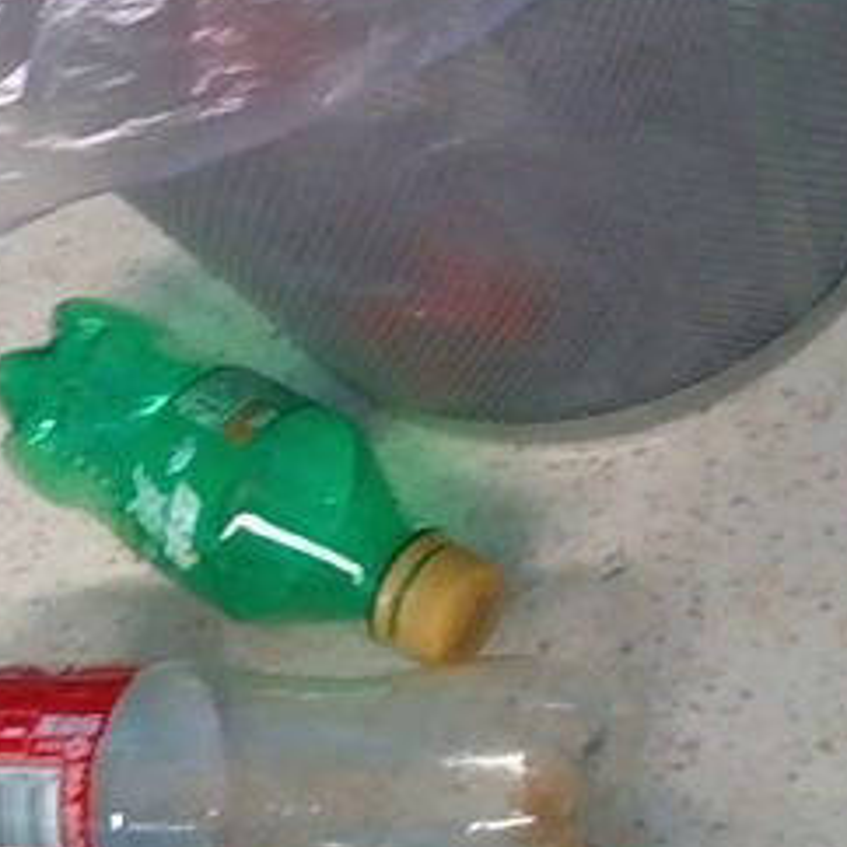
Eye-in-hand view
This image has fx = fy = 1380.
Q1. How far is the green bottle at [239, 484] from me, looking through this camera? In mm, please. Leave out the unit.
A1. 346

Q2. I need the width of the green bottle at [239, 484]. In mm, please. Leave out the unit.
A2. 56

